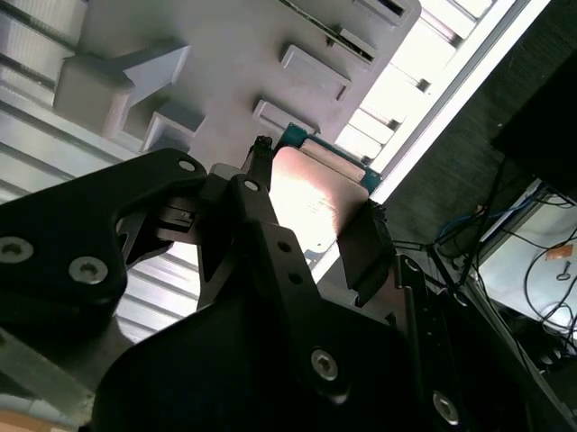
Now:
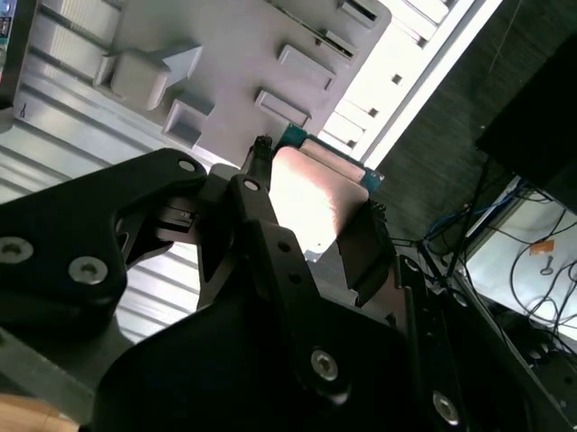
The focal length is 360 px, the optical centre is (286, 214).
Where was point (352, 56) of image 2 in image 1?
[371, 59]
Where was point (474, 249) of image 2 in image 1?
[488, 253]
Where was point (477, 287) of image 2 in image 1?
[489, 292]
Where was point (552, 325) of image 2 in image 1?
[566, 331]
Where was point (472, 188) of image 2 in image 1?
[487, 189]
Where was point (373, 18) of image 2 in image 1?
[400, 12]
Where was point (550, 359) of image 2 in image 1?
[563, 365]
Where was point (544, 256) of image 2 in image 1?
[562, 262]
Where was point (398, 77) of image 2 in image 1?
[425, 83]
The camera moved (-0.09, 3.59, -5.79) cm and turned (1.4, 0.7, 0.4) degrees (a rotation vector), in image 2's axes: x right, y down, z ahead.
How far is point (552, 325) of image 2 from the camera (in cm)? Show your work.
Same point in image 1: (566, 331)
Lens distortion: small
With the camera's turn undone = (566, 331) rotated by (-1.4, -0.7, -0.4) degrees = (562, 338)
Disparity in y = 338 − 325 = 13 px
Pixels from centre = 338 − 214 = 124 px
Depth = (focal length × move down − pixels from centre × move ahead) ÷ disparity = (360 × 3.59 − 124 × (-5.79)) ÷ 13 = (1292.4 − (-717.96)) ÷ 13 = 2010.36 ÷ 13 = 154.6 cm
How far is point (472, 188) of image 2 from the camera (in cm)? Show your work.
Same point in image 1: (487, 189)
Lens distortion: small
With the camera's turn undone = (487, 189) rotated by (-1.4, -0.7, -0.4) degrees = (481, 197)
Disparity in x = 481 − 472 = 9 px, too small to triangulate
Depth by eye ≈ 135.0 cm
